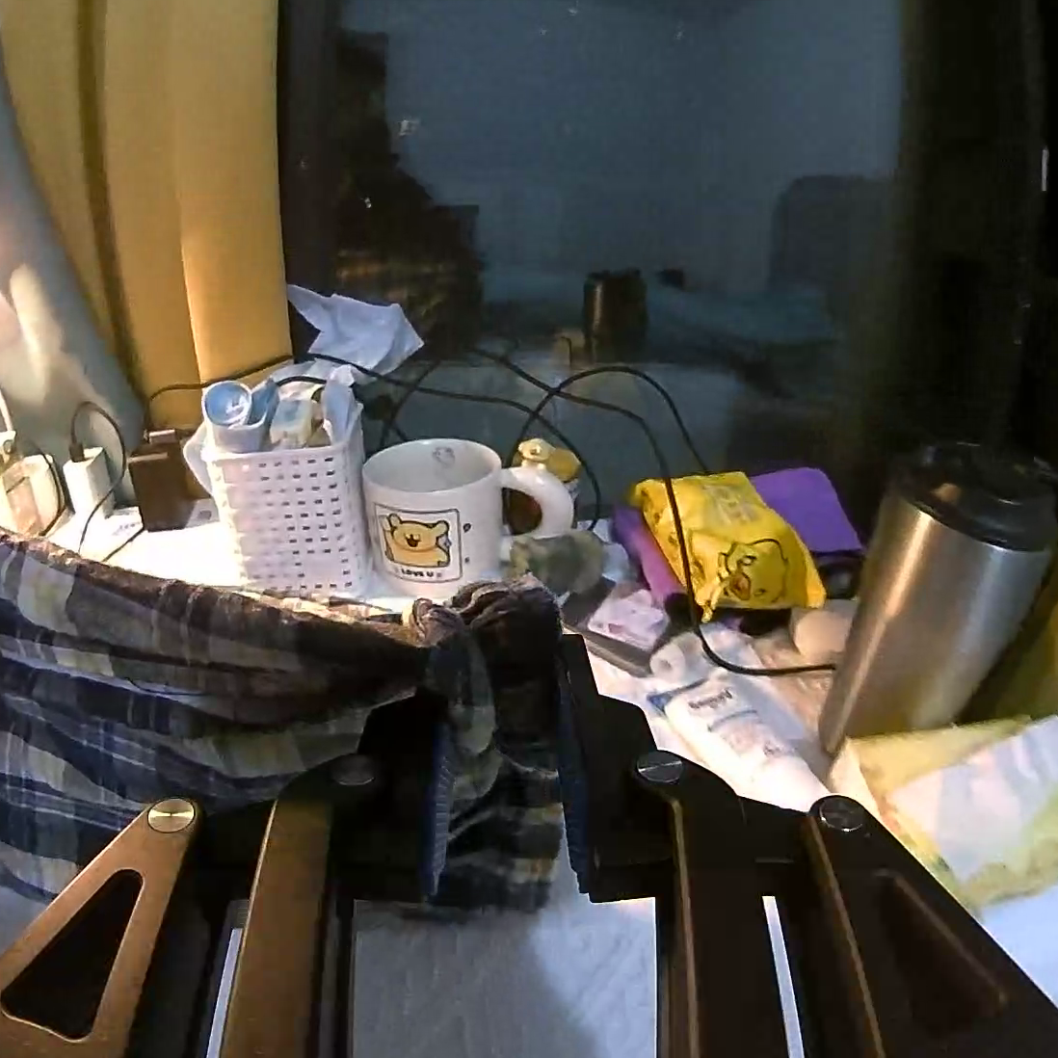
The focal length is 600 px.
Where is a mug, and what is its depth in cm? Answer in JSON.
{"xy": [432, 494], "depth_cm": 37.1}
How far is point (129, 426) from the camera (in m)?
0.410
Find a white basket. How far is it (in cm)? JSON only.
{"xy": [293, 508], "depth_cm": 36.4}
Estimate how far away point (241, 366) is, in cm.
40.3
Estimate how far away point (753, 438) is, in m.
0.552
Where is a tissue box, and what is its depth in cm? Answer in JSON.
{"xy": [871, 769], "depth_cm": 19.6}
